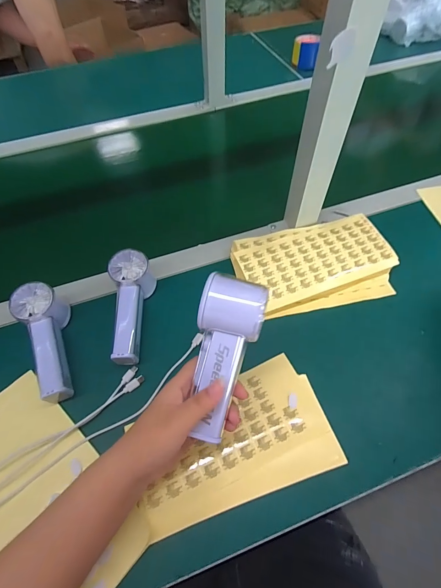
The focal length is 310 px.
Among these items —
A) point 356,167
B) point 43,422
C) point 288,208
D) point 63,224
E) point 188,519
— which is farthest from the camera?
point 356,167

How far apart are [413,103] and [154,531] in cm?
181.5

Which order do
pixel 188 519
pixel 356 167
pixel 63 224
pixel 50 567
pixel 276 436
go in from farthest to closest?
pixel 356 167, pixel 63 224, pixel 276 436, pixel 188 519, pixel 50 567

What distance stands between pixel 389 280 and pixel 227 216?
2.260ft

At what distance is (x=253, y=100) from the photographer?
2.535 ft

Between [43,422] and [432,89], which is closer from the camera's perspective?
[43,422]

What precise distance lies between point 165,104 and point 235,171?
0.285 m

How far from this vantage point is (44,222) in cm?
120.6

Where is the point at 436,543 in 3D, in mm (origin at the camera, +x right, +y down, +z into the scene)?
(563, 649, 809)

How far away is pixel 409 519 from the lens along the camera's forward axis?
0.853 metres

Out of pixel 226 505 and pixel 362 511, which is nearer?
pixel 226 505

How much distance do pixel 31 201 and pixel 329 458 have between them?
3.910 feet

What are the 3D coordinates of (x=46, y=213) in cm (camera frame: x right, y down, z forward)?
(-66.8, -31.0, 118.8)

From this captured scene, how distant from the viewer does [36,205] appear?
3.683 feet

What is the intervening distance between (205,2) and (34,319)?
2.120ft

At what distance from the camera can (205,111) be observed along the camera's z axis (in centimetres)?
74.9

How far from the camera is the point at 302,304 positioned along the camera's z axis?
0.451 m

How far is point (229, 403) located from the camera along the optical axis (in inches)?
11.59

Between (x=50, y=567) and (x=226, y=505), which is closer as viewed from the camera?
(x=50, y=567)

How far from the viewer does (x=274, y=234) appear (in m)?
0.491

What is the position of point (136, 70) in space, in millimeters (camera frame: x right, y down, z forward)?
(-224, -592, 828)

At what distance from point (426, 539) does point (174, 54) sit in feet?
4.837

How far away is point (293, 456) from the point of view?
0.344 meters
